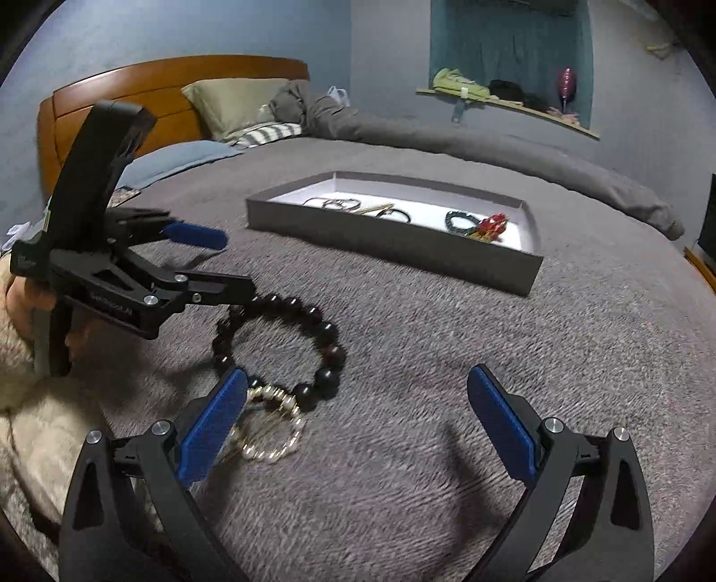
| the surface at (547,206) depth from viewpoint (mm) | 427 |
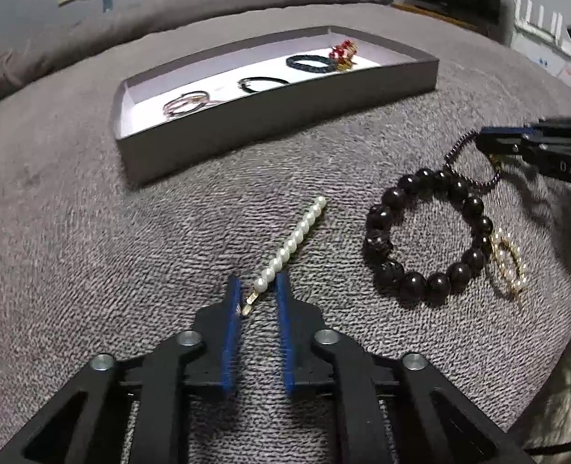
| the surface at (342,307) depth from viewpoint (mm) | 125 |
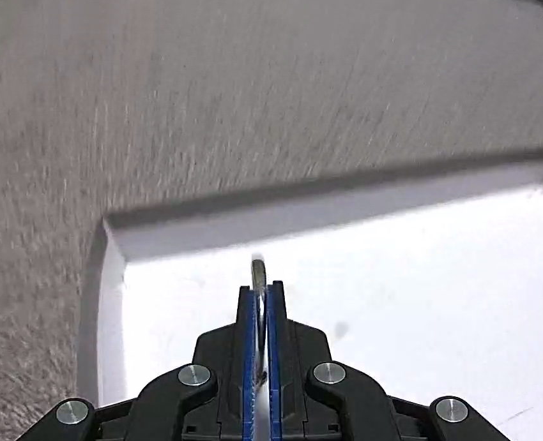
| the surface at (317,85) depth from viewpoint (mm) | 306 |
